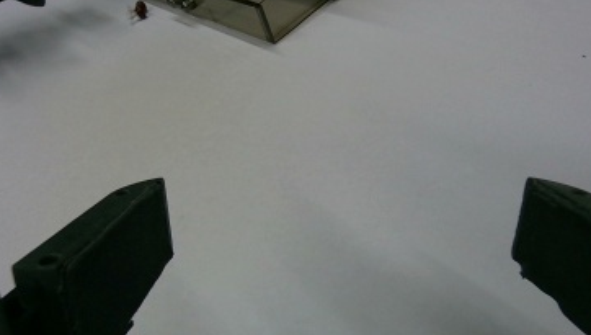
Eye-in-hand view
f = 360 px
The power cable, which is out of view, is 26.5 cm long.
Prompt: What is the depth value of the spot at pixel [139, 8]? A rough figure will do. Answer in a sentence.
Response: It's about 14 in away.

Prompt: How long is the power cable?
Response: The power cable is 26.5 cm long.

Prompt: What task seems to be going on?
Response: No clear task is visible, as the open gripper is just above a mostly empty white surface.

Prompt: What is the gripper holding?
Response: The gripper isn't holding anything.

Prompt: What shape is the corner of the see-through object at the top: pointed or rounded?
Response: Pointed

Prompt: Is the spot at pixel [555, 286] in excess of 2 in from the lens?
Response: Yes.

